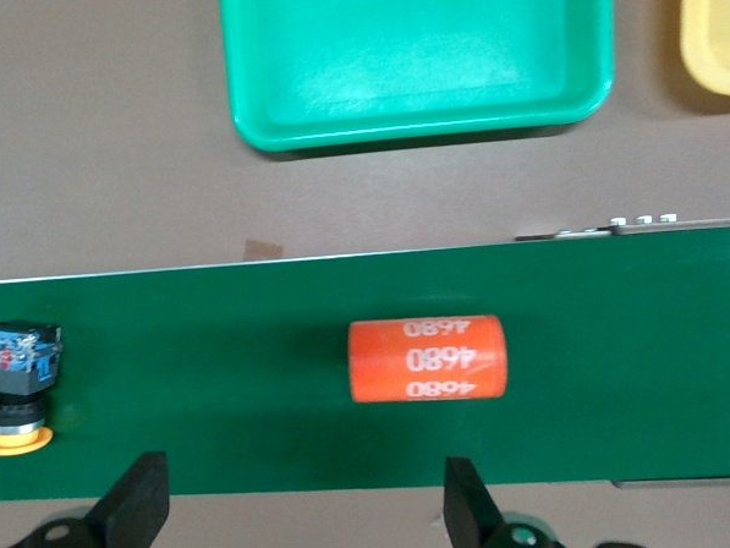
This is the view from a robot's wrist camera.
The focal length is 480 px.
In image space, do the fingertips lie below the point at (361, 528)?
no

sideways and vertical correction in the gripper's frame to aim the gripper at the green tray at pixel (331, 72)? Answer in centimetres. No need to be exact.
1 centimetre to the right and 20 centimetres up

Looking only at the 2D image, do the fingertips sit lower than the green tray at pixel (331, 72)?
yes

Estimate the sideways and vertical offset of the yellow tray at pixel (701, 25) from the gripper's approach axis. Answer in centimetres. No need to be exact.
24 centimetres to the right and 21 centimetres up

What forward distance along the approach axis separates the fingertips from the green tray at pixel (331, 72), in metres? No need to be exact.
0.20 metres

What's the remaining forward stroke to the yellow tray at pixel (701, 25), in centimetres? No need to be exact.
15 centimetres

